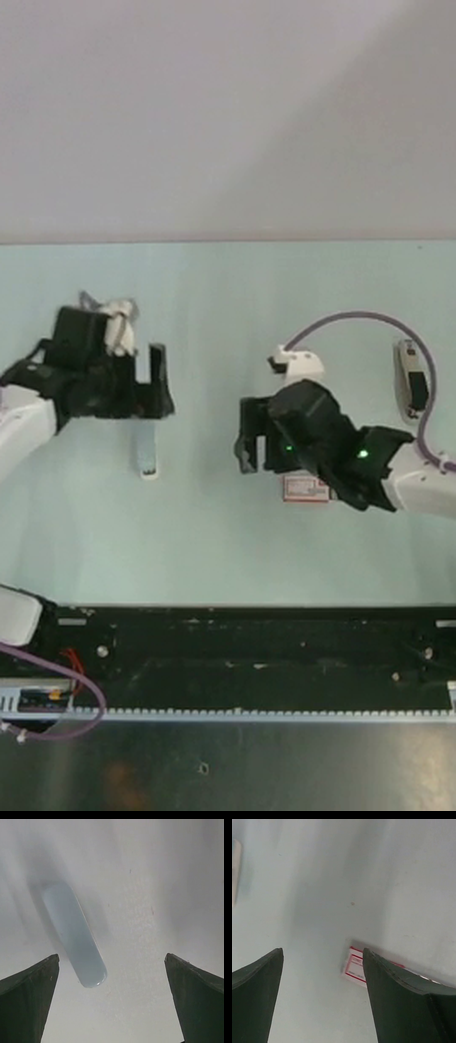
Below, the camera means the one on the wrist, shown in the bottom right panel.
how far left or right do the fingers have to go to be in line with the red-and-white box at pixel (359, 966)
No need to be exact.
4 cm right, more or less.

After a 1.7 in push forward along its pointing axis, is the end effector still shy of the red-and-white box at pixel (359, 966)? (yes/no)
No

